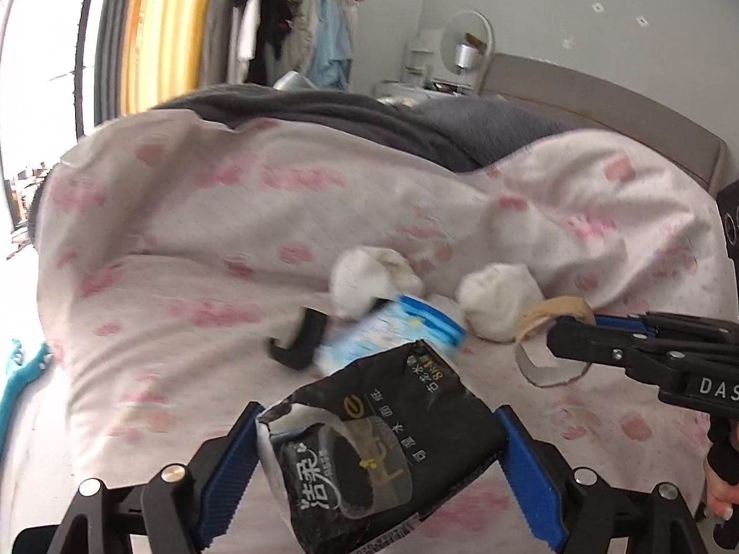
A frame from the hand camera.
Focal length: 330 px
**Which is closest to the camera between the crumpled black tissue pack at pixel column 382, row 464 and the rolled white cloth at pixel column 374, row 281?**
The crumpled black tissue pack

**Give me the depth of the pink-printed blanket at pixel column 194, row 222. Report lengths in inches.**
About 10.2 in

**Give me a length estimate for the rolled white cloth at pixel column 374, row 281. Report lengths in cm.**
About 6.7 cm

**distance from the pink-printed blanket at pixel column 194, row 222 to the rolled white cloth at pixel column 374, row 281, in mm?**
About 180 mm

